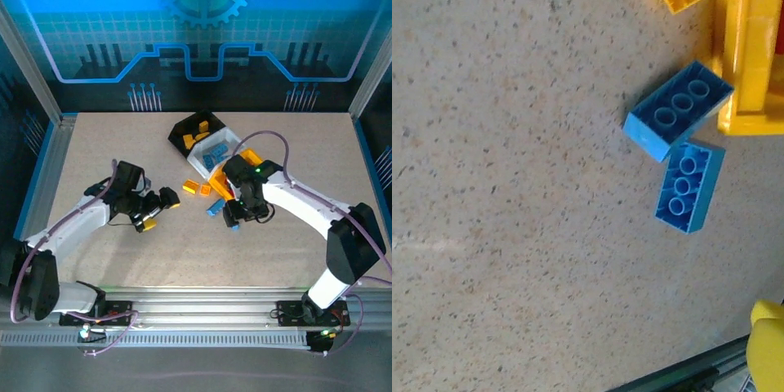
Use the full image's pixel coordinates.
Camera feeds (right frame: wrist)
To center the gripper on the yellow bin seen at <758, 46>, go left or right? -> right
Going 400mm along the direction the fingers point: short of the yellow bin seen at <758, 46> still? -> no
